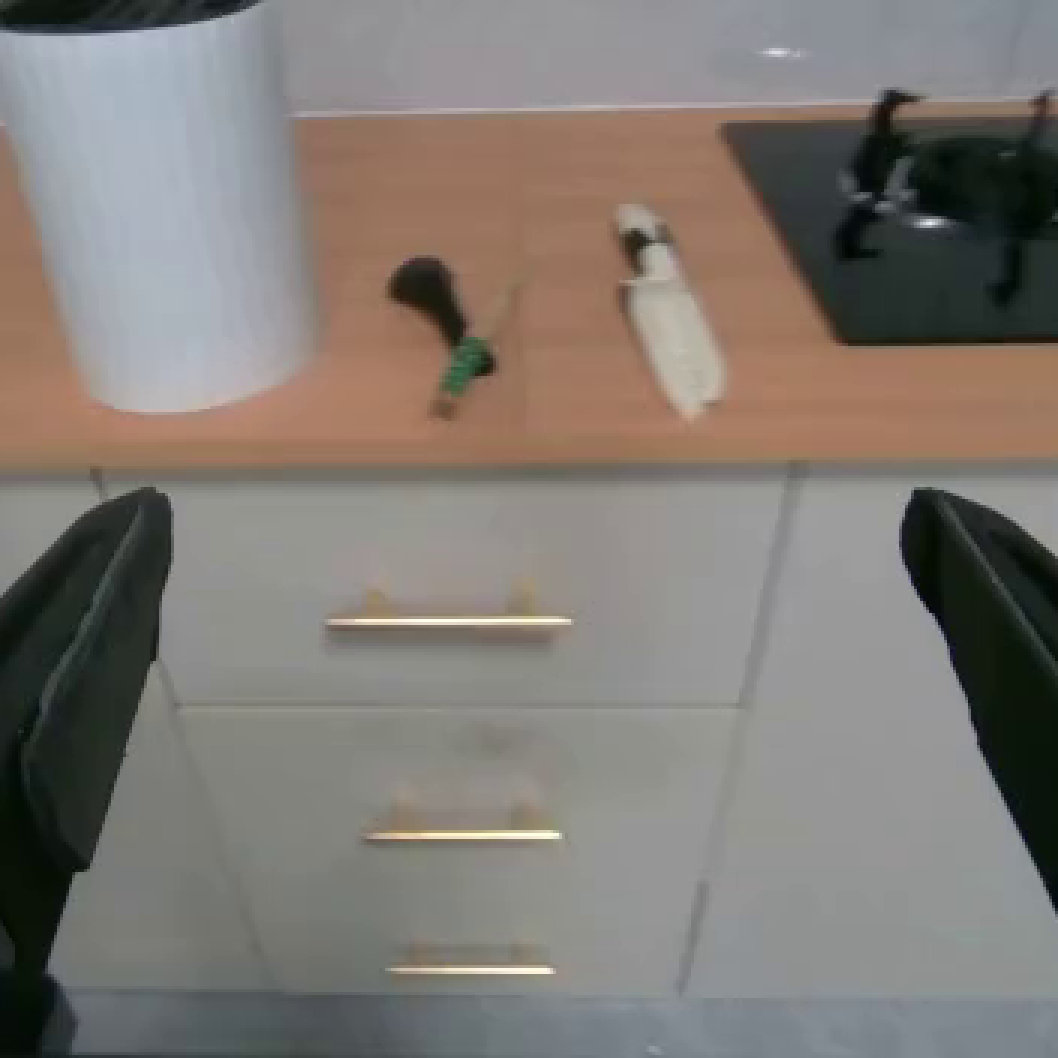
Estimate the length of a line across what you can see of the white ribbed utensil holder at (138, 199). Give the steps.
Physical span ≈ 12.9 cm
Endpoints: (30, 214), (298, 178)
Span in pixels = √((298 - 30)² + (214 - 178)²) = 270 px
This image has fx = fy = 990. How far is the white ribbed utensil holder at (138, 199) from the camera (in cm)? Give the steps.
Depth = focal length × physical span / span in pixels = 990 × 12.9 / 270 = 47.3 cm
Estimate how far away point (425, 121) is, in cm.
90.5
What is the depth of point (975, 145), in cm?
71.1
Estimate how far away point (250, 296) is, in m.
0.497
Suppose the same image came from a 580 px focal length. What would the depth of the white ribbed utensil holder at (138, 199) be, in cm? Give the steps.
Depth = focal length × physical span / span in pixels = 580 × 12.9 / 270 = 27.7 cm
